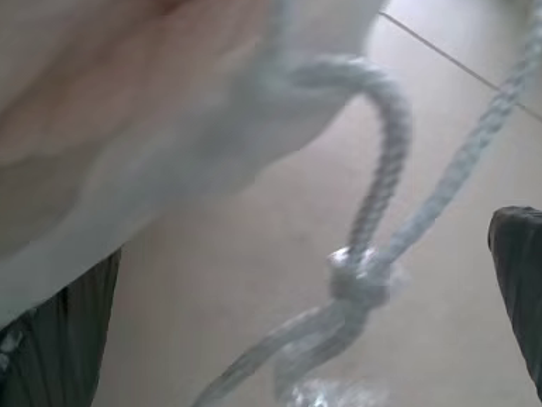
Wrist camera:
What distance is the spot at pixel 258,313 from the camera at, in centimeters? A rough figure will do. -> Approximately 12 centimeters.
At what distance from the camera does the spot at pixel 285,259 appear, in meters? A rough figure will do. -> Approximately 0.14 meters.
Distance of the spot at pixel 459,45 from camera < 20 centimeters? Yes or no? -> No.
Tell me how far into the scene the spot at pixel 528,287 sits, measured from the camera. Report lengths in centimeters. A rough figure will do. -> Approximately 9 centimeters.
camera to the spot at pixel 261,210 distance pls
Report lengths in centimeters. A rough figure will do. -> Approximately 14 centimeters.
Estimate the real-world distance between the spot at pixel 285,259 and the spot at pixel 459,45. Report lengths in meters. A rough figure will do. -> Approximately 0.15 meters.
